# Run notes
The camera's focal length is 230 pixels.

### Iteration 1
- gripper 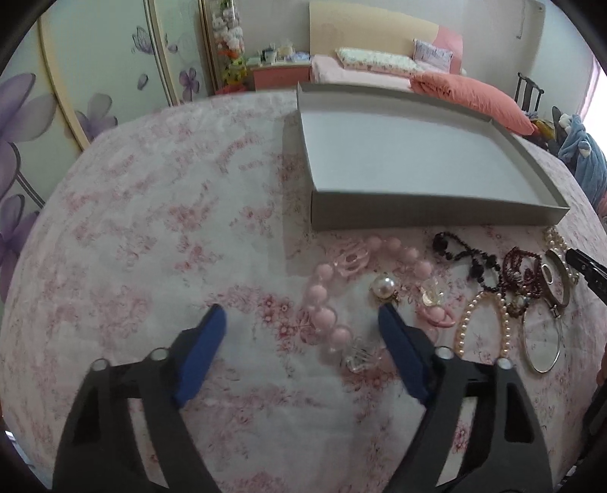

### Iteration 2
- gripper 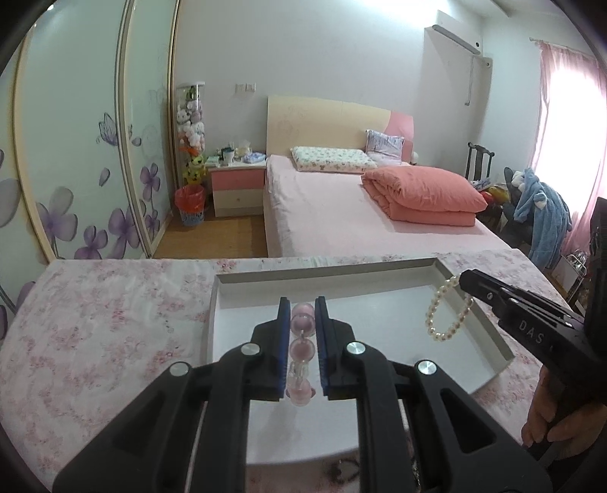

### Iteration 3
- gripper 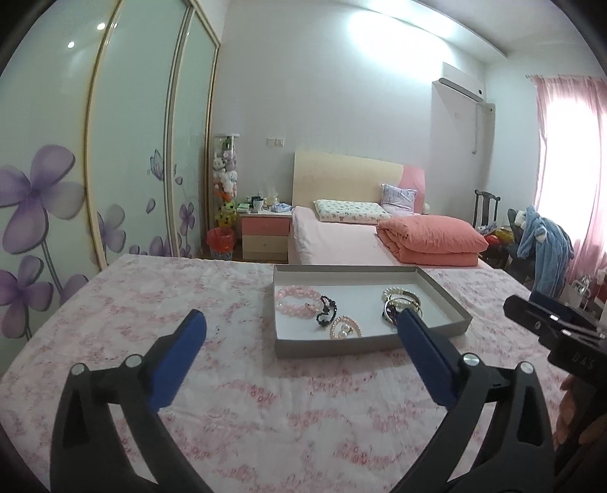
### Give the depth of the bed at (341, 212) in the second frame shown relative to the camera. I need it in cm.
117.8

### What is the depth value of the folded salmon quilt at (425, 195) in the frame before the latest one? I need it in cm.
106.5

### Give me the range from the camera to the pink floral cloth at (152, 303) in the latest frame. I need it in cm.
33.5

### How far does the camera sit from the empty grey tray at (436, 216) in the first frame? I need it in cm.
14.2

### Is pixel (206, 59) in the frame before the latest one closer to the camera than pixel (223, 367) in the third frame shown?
no

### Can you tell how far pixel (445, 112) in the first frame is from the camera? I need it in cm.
25.0

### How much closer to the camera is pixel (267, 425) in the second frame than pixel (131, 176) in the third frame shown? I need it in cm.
78.3

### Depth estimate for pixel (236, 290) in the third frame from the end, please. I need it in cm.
12.9

